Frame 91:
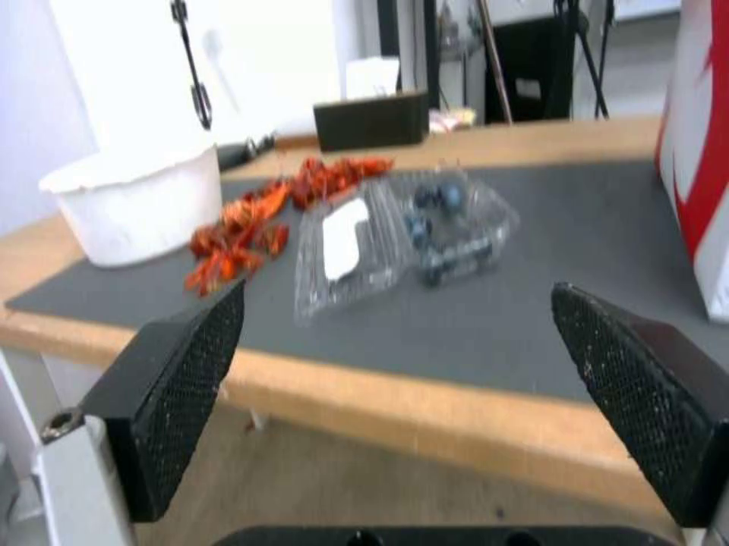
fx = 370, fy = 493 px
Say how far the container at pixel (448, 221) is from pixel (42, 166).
121.6cm
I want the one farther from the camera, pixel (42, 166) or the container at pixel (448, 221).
Pixel (42, 166)
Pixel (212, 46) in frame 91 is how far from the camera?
93.9cm
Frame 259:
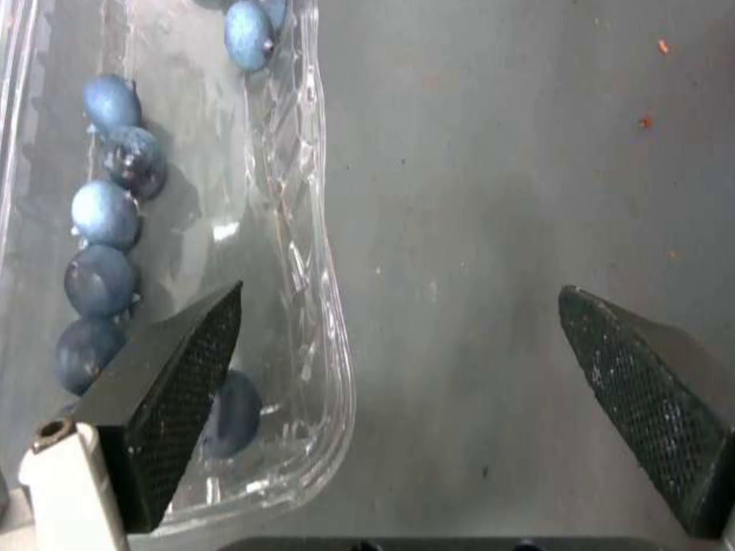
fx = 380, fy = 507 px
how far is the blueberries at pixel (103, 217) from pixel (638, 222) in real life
20.6cm
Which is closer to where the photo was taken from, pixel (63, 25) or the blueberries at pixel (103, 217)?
The blueberries at pixel (103, 217)
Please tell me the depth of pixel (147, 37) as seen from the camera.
17.4cm
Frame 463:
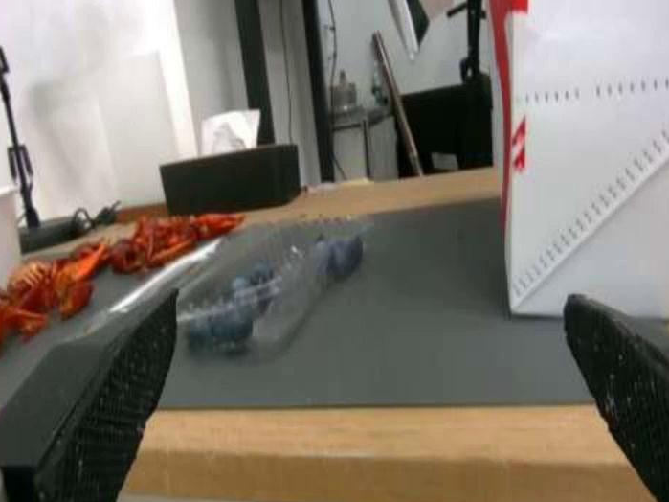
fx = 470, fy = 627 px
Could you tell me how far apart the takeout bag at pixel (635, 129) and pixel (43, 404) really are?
25.8cm
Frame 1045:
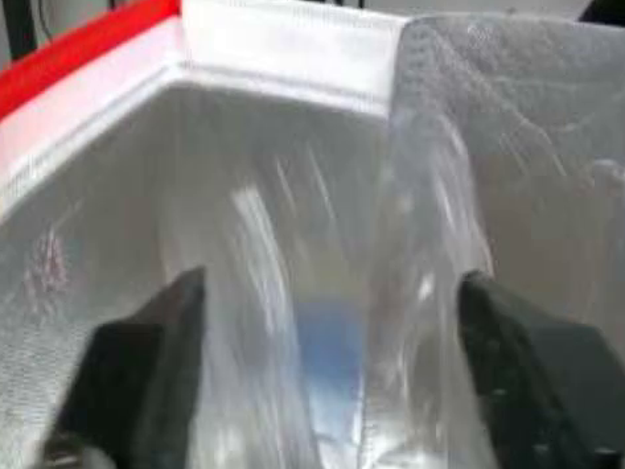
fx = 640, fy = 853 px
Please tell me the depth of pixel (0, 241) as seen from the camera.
17.4cm
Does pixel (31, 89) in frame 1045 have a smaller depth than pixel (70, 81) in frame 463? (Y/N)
Y
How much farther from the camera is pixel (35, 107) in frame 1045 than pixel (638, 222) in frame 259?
2.9cm
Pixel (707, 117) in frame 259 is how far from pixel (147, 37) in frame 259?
26.2cm
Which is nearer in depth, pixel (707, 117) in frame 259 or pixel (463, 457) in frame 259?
Pixel (463, 457) in frame 259
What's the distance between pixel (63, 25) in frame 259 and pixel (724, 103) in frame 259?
31.1cm
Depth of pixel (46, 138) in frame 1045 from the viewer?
19.2cm
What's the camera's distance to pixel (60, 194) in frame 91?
43.5cm
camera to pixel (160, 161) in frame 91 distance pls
60.9cm
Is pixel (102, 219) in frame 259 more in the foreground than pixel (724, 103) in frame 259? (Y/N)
Y
